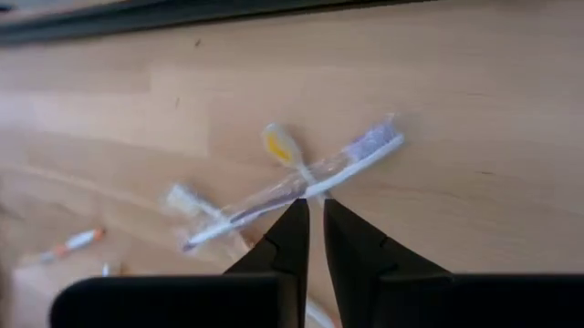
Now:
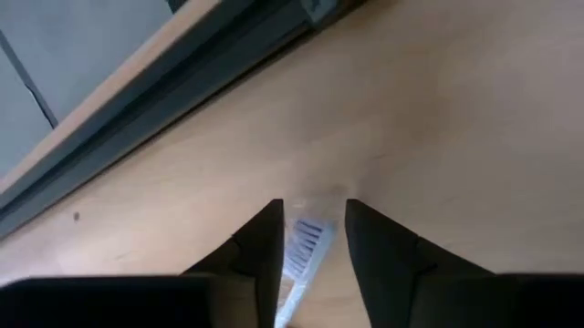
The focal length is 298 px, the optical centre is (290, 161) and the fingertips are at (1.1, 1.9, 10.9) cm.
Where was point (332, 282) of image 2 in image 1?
[390, 174]
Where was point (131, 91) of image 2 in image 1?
out of view
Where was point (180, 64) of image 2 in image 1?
out of view
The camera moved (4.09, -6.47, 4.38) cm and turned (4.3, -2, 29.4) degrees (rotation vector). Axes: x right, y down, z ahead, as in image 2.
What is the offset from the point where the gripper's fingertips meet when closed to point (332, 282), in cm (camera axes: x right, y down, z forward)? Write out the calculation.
Same point in image 1: (390, 174)
Lens distortion: small
Without the rotation = (390, 174) rotated by (-4.3, 2, -29.4) degrees = (400, 142)
Parallax in y = 142 - 282 = -140 px
Pixels from centre = 142 - 161 = -19 px
Depth = (focal length * move down - pixels from centre * move ahead) / parallax = (298 * (-6.47) - (-19) * 4.38) / (-140) = (-1928.06 - (-83.22)) / (-140) = -1844.84 / (-140) = 13.2 cm
Right of the camera = (x - centre x) * depth / focal length = (332 - 290) * 13.2 / 298 = 1.9 cm
Down from the camera = (y - centre y) * depth / focal length = (282 - 161) * 13.2 / 298 = 5.4 cm
From the fingertips = (right, down, depth) - fingertips = (1.9, 5.4, 13.2) - (1.1, 1.9, 10.9) = (0.8, 3.5, 2.3) cm
Between the fingers? no
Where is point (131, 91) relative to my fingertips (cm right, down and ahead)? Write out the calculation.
Same point in image 1: out of view, so can't triangulate
Depth by eye ~ 12.5 cm
Right of the camera = (x - centre x) * depth / focal length = (131 - 290) * 12.5 / 298 = -6.7 cm
Down from the camera = (y - centre y) * depth / focal length = (91 - 161) * 12.5 / 298 = -2.9 cm
From the fingertips = (right, down, depth) - fingertips = (-6.7, -2.9, 12.5) - (1.1, 1.9, 10.9) = (-7.8, -4.8, 1.6) cm
Between the fingers? no
